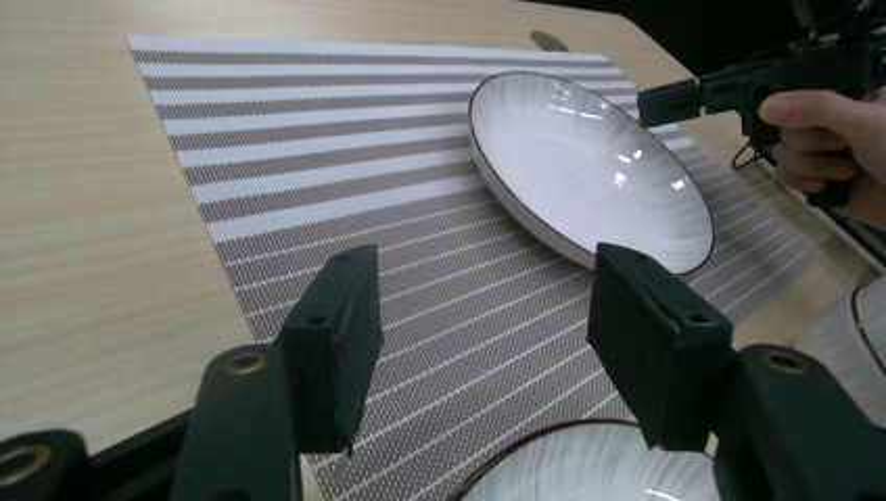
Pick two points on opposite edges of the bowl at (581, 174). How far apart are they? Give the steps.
Actual size ≈ 17.5 cm
Opposite edges: (476, 89), (696, 269)
Apparent size = √((696 - 476)² + (269 - 89)²) = 284 px
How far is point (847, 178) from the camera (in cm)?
29.3
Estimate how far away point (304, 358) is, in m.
0.071
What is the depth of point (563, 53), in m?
0.471
